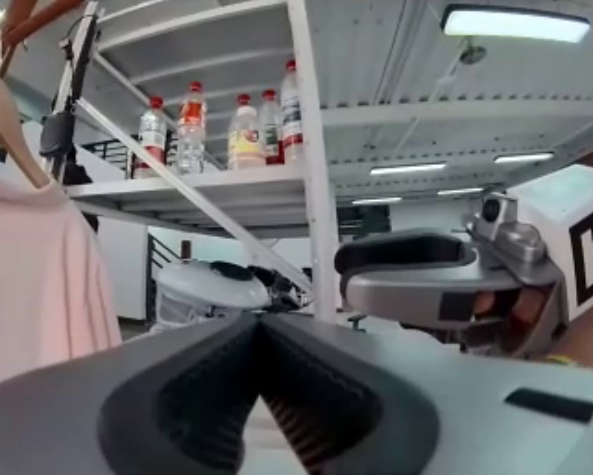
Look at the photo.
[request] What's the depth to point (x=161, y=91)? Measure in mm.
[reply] 808 millimetres
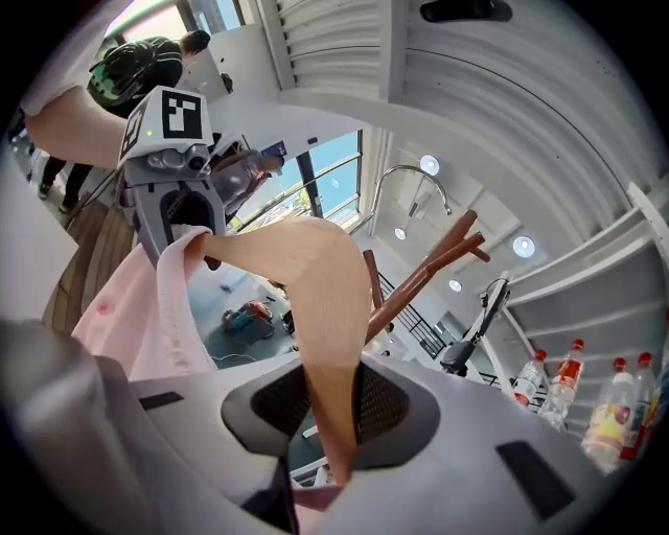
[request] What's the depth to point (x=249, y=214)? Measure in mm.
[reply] 3591 millimetres
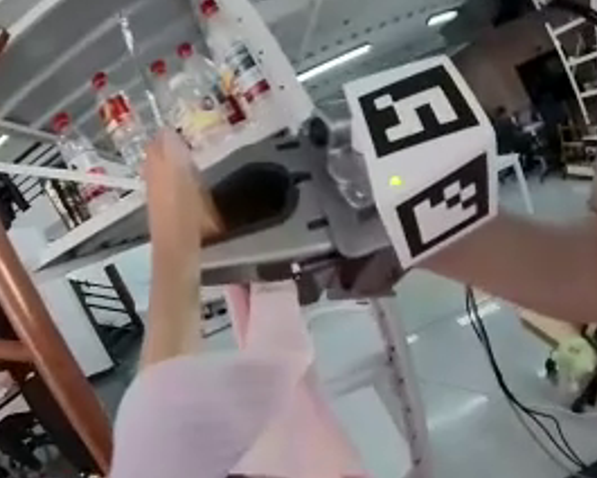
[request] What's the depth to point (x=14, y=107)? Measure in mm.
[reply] 661 millimetres
